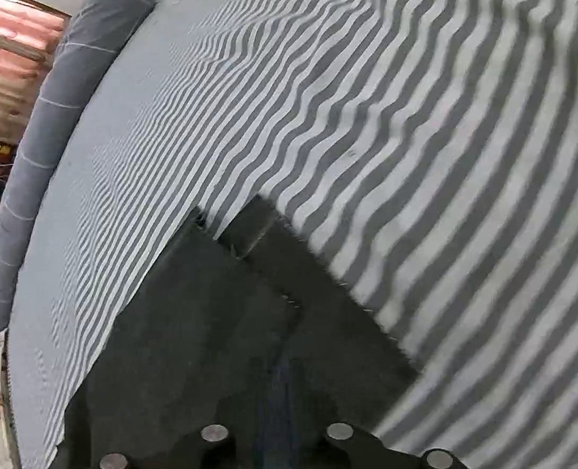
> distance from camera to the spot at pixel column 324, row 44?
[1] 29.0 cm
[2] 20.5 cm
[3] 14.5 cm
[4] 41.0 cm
2
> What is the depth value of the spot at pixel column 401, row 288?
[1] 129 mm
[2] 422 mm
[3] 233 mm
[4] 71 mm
1
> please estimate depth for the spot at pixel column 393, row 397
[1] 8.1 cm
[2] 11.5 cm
2
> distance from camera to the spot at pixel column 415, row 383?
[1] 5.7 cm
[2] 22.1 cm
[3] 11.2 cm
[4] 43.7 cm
3
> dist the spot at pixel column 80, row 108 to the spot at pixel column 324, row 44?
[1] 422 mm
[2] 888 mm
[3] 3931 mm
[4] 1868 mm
2
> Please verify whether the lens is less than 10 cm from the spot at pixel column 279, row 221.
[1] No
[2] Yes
1
